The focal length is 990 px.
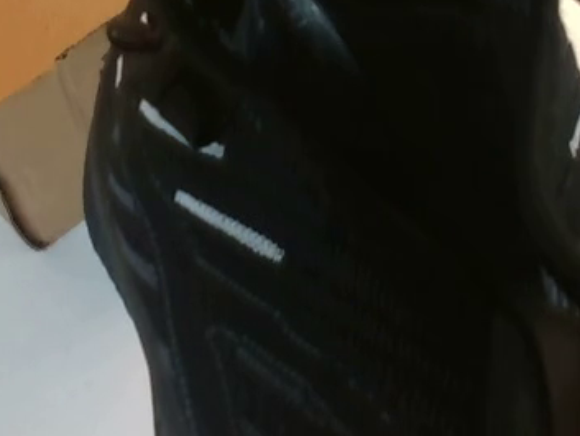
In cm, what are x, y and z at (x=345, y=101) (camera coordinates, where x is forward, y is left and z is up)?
(14.4, -0.8, 1.7)

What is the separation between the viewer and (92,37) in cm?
28.8

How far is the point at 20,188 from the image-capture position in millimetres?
337

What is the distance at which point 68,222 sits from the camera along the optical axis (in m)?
0.391

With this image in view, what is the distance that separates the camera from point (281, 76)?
0.466 ft

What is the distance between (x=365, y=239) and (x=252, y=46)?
0.107 ft

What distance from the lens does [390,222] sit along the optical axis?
13.3 centimetres

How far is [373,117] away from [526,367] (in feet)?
0.185

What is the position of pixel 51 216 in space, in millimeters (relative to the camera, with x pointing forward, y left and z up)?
(375, 91, 0)

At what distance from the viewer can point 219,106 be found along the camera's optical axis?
142 mm

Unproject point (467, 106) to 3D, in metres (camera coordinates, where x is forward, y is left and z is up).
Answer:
(0.143, -0.025, 0.016)

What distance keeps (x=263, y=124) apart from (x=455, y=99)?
28 mm

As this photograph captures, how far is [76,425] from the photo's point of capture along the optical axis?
1.233ft

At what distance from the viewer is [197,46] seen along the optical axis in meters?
0.140

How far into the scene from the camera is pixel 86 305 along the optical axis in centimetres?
39.2

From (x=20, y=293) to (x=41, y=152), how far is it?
8.9 centimetres
